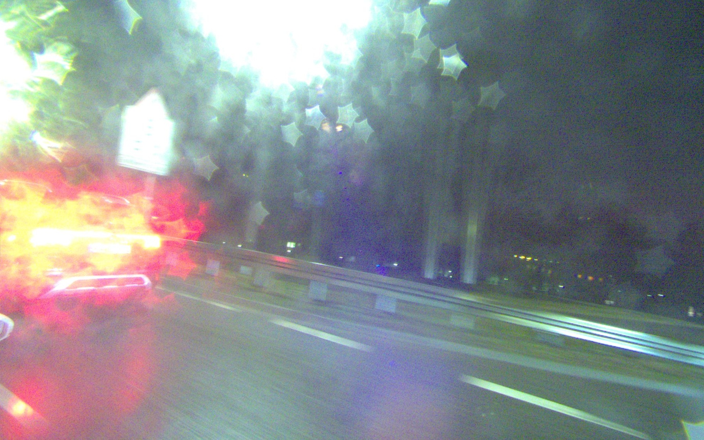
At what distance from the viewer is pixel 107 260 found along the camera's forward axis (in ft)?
14.1

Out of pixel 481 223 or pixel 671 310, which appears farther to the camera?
pixel 671 310

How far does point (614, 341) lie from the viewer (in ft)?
18.5

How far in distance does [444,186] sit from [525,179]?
66191 millimetres

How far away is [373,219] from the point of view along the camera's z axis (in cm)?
4949

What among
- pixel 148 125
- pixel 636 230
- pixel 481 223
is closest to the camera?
pixel 148 125

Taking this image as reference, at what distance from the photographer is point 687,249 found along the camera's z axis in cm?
5263

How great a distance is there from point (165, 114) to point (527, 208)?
230 ft

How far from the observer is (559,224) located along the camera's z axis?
245ft

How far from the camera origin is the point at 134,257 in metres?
4.55

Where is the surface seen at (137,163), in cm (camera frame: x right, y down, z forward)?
(-601, -178, 1006)

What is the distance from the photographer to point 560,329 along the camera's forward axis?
5.70 meters

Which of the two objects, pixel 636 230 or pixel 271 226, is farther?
pixel 636 230

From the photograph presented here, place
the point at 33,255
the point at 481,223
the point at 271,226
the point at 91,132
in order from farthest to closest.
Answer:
1. the point at 271,226
2. the point at 481,223
3. the point at 91,132
4. the point at 33,255

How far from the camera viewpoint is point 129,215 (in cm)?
448

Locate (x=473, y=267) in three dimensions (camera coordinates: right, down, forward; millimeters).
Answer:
(5910, 1794, 17805)

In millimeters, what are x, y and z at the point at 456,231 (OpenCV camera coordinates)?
(5479, 81, 19302)

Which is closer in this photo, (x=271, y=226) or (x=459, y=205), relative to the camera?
(x=459, y=205)

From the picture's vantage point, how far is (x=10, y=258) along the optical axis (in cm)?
412

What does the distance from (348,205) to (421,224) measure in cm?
3464

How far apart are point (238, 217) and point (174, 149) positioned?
1680 inches

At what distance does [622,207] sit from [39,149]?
3873 inches

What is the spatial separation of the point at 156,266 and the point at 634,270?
6510 cm
